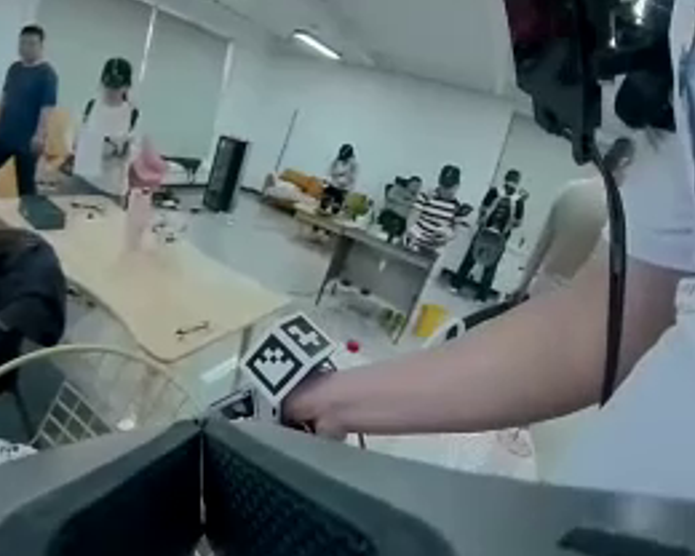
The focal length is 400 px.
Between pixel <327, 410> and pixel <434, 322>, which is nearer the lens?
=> Pixel <327, 410>
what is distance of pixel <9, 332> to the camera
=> 65 centimeters
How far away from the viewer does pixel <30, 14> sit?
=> 277 centimeters
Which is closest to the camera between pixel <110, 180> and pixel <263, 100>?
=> Pixel <110, 180>
